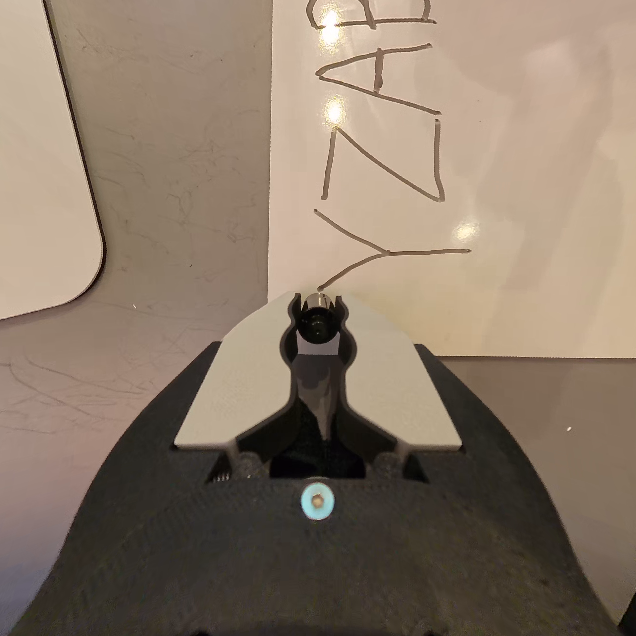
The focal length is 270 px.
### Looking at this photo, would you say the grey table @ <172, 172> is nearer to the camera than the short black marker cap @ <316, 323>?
no

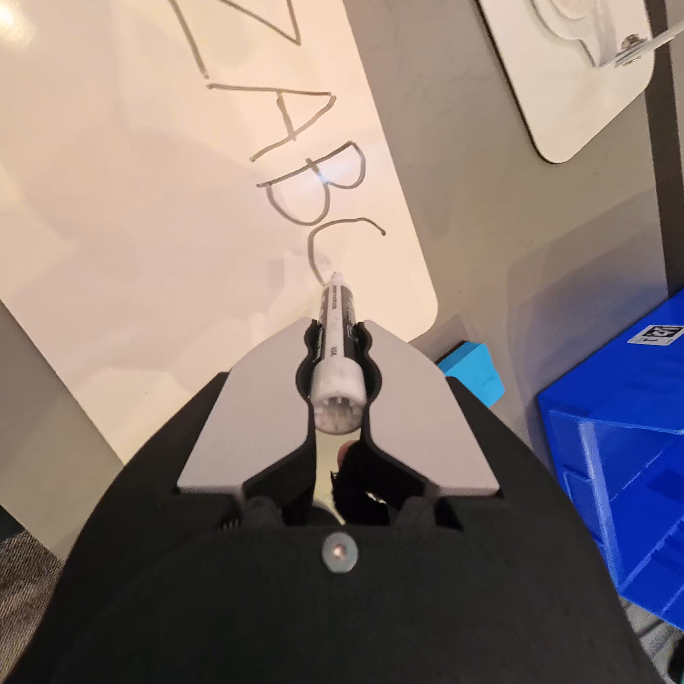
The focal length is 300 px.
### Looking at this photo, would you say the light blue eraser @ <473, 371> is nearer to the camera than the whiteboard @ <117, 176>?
no

